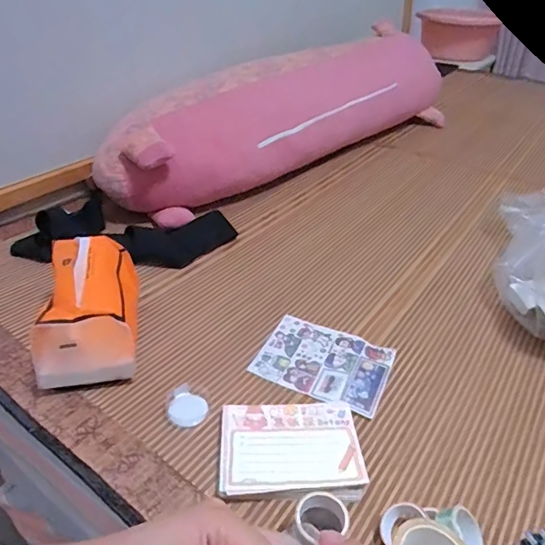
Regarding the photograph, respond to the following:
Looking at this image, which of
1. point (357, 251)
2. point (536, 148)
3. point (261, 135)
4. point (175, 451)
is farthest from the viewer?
point (536, 148)

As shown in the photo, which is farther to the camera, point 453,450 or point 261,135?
point 261,135

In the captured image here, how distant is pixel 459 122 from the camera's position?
1.163 meters

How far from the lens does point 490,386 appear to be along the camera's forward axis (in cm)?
47.5

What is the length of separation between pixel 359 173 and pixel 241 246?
1.124 ft

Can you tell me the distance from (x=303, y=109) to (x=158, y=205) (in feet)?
1.098

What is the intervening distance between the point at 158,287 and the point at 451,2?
2052 mm

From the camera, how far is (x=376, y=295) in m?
0.607

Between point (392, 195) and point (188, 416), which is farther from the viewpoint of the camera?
point (392, 195)

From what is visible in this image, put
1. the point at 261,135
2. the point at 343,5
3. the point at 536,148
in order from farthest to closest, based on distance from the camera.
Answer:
1. the point at 343,5
2. the point at 536,148
3. the point at 261,135

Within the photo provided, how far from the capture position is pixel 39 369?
419mm

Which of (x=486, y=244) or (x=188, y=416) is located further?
(x=486, y=244)

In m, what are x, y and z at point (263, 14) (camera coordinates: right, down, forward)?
(-0.026, -0.770, 1.333)

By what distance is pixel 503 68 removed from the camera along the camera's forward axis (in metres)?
1.870

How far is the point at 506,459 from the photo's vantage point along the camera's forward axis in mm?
403

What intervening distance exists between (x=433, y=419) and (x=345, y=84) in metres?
0.699

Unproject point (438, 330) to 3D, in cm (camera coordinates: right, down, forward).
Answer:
(20.1, 7.0, 54.1)

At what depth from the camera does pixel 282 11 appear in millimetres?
1369

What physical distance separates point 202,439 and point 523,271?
17.11 inches

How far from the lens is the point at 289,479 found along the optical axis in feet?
1.185

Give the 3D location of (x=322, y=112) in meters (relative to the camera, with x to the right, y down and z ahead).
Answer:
(0.094, -0.303, 0.847)

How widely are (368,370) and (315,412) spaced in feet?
0.288

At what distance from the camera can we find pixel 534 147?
3.356 feet
